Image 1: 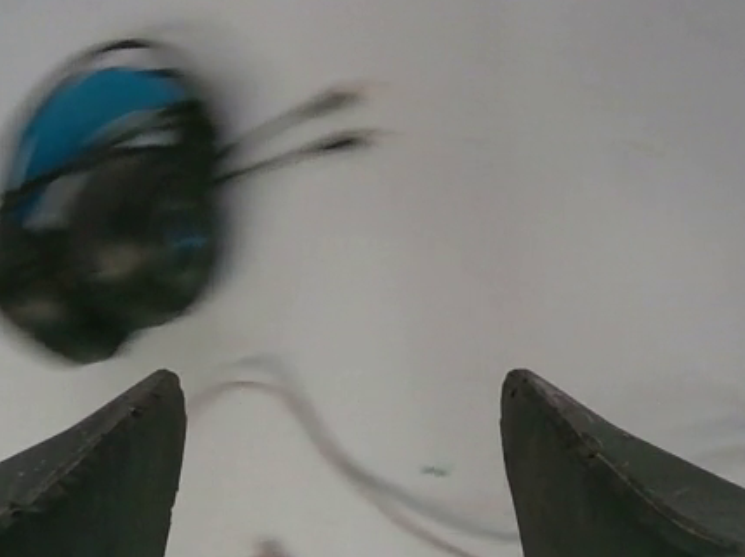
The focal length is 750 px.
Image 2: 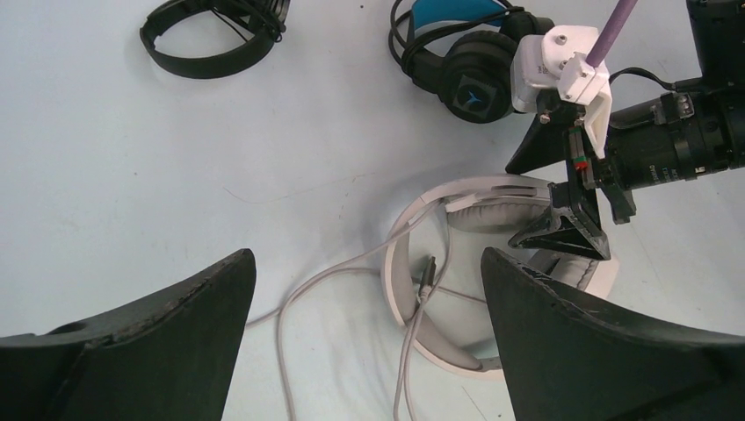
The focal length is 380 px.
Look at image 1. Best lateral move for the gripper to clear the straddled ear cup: right.
